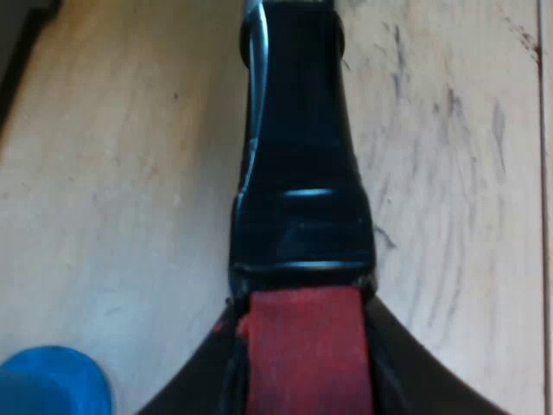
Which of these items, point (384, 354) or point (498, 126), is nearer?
point (384, 354)

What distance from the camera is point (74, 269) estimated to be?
0.221 metres

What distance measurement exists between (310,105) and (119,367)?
0.144m

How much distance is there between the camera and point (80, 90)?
0.255m

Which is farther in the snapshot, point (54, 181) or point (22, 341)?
point (54, 181)

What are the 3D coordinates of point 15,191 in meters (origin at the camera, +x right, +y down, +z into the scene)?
(-0.119, -0.013, 0.234)

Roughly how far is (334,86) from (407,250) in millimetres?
130

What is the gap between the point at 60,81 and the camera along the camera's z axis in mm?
256

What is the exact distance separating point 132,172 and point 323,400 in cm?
18.1

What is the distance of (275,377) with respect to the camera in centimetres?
8.3

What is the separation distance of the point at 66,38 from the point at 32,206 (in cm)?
9.2

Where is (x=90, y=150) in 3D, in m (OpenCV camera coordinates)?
(-0.089, -0.032, 0.242)

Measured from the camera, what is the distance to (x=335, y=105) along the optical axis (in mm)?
109

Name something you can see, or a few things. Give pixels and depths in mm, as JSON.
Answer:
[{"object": "wooden table", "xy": [113, 189], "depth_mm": 235}]

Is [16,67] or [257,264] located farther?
[16,67]

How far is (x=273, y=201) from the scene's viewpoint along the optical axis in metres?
0.095

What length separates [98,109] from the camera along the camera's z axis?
25.1 cm

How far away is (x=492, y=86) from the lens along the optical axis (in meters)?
0.260
